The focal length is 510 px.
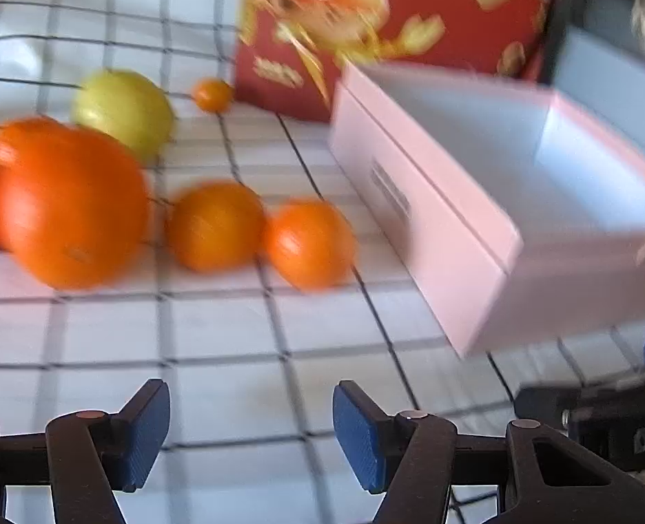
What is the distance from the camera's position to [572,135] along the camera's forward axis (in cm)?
37.6

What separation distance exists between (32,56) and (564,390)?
0.390m

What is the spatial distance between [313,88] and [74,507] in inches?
14.17

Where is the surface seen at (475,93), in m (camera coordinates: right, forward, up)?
(0.118, 0.363, 0.125)

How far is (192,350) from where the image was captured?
20.0 centimetres

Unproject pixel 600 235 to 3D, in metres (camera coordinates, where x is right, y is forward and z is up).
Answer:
(0.121, 0.201, 0.011)

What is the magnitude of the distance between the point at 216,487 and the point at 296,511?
0.091ft

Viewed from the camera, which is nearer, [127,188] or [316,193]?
[127,188]

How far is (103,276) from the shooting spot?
19.5 cm

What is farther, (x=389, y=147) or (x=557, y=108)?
(x=557, y=108)

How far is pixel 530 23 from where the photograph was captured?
0.347m

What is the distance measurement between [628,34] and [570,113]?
13.2cm

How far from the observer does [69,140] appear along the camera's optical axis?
0.185 m

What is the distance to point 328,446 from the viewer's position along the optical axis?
177 mm

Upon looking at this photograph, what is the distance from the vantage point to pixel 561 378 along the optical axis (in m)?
0.224

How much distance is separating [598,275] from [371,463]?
0.166m

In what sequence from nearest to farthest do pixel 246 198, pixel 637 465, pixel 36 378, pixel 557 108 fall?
pixel 637 465 < pixel 36 378 < pixel 246 198 < pixel 557 108

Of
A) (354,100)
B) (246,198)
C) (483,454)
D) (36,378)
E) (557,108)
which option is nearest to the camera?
(483,454)

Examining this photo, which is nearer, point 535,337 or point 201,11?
point 535,337

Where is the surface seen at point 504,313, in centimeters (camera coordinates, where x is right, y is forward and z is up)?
(7.8, 21.0, -2.1)

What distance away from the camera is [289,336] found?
217 mm

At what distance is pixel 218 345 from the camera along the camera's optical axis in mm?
206

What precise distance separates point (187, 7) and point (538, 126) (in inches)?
12.38
